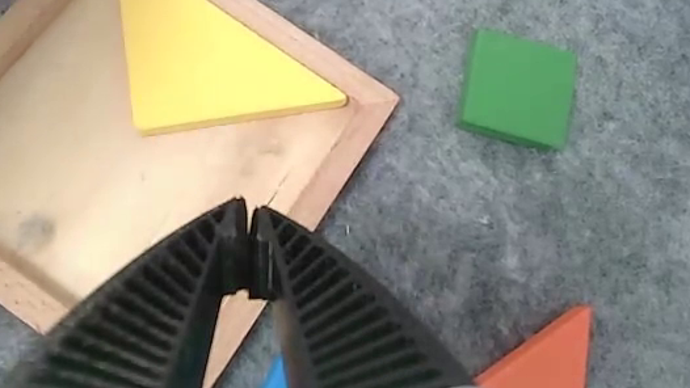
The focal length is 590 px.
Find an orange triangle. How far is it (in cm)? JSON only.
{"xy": [546, 375], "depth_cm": 17.8}
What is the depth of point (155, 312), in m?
0.091
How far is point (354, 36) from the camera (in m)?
0.212
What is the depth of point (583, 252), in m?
0.197
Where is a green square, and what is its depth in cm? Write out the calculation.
Pixel: (518, 88)
Edge pixels: (464, 77), (574, 102)
Apparent span = sqrt((574 - 464)**2 + (102 - 77)**2) = 113 px
Physical span ~ 3.8 cm
Depth = focal length * physical span / apparent span = 590 * 3.8 / 113 = 19.8 cm
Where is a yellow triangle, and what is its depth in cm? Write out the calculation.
Pixel: (193, 60)
Edge pixels: (154, 134), (233, 18)
Apparent span = sqrt((233 - 154)**2 + (134 - 18)**2) = 140 px
Physical span ~ 4.7 cm
Depth = focal length * physical span / apparent span = 590 * 4.7 / 140 = 19.8 cm
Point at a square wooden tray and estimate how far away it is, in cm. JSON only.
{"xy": [373, 106], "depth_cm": 19.5}
